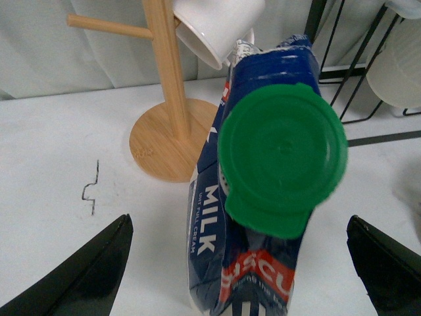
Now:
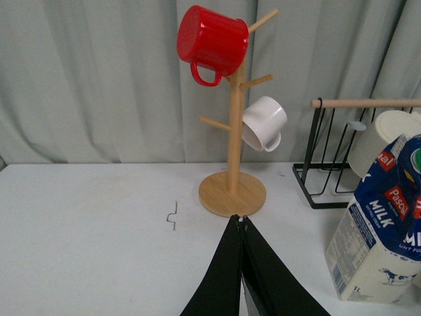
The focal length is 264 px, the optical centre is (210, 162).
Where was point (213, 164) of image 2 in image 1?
[156, 87]
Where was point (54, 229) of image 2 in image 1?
out of view
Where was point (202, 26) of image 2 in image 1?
out of view
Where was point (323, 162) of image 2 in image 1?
[322, 68]
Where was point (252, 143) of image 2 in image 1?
[202, 53]
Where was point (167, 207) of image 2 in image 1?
[83, 174]
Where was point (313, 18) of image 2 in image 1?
out of view
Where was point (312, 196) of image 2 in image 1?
hidden
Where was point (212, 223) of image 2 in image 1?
[151, 195]
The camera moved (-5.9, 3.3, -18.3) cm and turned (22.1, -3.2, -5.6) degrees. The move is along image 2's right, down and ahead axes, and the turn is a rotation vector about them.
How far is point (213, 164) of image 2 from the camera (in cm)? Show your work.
In image 1: (156, 87)
Lens distortion: small
Without the rotation = (156, 87) rotated by (-22.1, 3.2, 5.6) degrees = (175, 187)
Shift in x = 175 − 213 = -38 px
Pixels from centre = 175 − 210 = -35 px
Depth = (focal length × move right − pixels from centre × move ahead) ÷ shift = (264 × (-5.9) − (-35) × (-18.3)) ÷ (-38) = (-1557.6 − 640.5) ÷ (-38) = -2198.1 ÷ (-38) = 57.8 cm
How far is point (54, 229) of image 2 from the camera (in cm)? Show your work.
In image 1: out of view, so can't triangulate
Estimated depth ≈ 42.3 cm
